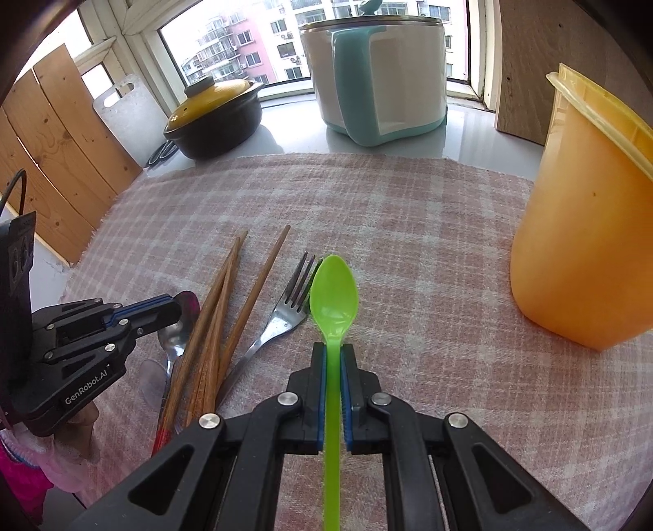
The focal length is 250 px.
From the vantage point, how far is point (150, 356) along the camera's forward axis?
0.176m

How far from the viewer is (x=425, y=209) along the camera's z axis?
7.47 inches

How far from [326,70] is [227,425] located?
298mm

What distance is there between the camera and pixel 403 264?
0.560 feet

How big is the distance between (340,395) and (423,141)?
0.278m

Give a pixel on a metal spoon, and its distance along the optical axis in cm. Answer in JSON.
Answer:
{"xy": [176, 339], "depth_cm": 17.2}

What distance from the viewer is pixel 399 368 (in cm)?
13.9

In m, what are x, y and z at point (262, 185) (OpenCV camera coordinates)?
(-0.071, -0.106, 0.249)

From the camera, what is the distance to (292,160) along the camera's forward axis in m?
0.261

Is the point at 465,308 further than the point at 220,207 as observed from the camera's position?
No

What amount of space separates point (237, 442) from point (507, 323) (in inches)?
6.49

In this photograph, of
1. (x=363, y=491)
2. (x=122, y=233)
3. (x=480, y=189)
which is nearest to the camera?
(x=363, y=491)

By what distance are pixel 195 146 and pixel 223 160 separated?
5.6 cm

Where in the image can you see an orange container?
(579,244)

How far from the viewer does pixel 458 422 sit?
0.064 meters

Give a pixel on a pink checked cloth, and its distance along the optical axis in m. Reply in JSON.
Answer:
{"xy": [408, 228], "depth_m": 0.184}

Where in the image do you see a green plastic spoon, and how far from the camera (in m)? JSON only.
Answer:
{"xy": [334, 297], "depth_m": 0.128}

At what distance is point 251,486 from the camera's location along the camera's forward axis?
43 millimetres

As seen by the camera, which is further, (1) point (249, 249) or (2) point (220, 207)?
(2) point (220, 207)

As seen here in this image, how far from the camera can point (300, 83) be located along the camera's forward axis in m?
0.383

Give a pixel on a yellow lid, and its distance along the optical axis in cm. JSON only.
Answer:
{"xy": [207, 97], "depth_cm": 25.3}

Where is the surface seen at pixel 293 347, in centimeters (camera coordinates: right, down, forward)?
(-2.3, 4.1, 15.9)

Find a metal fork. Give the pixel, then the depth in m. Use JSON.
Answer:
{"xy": [282, 319], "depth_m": 0.168}
